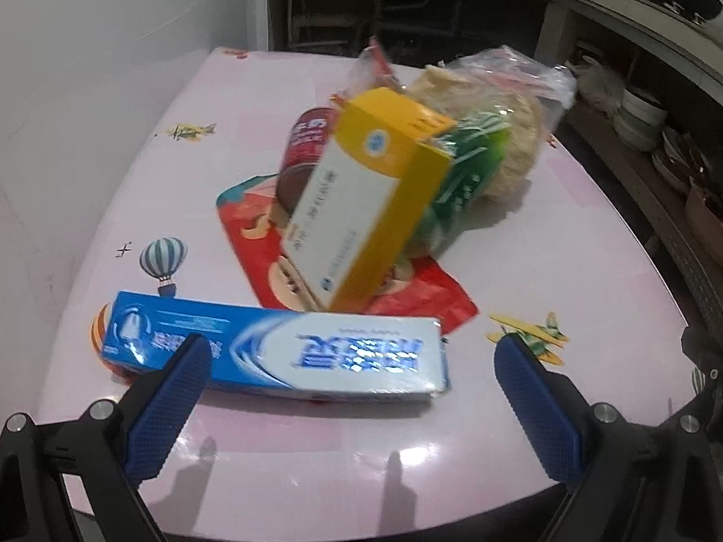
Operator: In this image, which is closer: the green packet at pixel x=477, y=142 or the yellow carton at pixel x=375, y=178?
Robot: the yellow carton
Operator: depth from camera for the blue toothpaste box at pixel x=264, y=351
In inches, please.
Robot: 6.9in
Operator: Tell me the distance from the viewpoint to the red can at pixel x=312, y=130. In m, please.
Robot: 0.266m
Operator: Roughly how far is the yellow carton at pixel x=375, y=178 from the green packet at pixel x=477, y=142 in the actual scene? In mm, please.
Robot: 116mm
